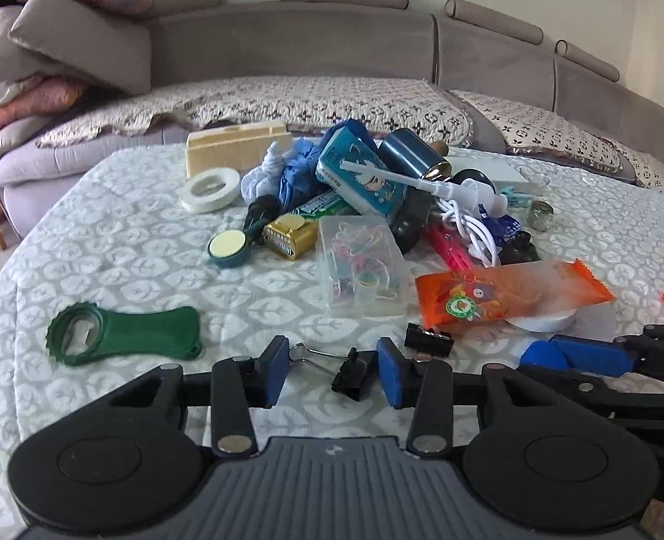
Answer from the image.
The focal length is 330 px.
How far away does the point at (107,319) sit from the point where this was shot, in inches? 6.3
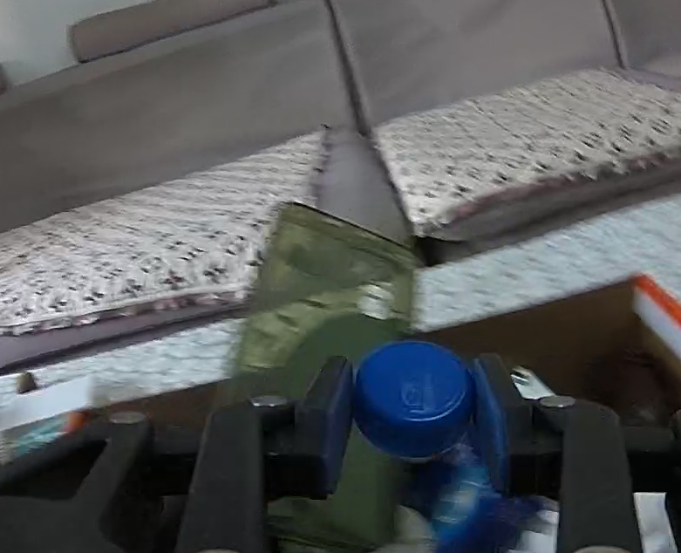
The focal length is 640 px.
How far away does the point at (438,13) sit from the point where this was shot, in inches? 64.0
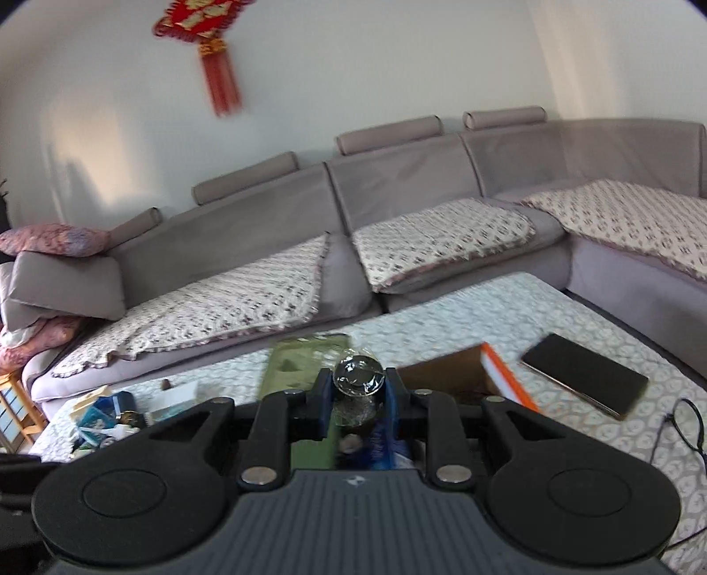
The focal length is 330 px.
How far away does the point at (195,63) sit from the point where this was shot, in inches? 51.0
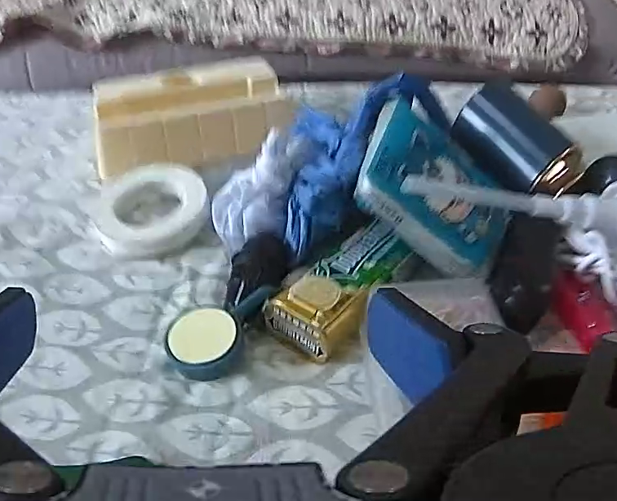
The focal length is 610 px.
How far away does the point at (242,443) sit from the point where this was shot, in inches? 7.5
